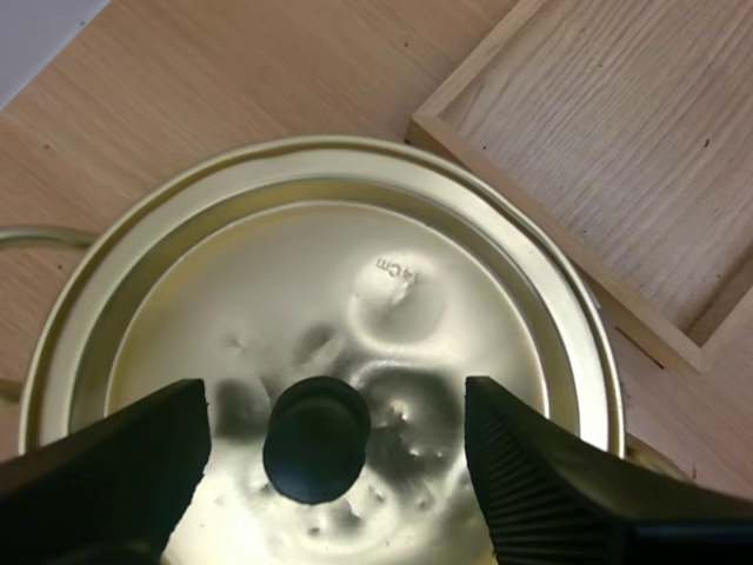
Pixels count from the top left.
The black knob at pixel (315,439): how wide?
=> 2.3 cm
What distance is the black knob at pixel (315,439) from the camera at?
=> 10.1 cm
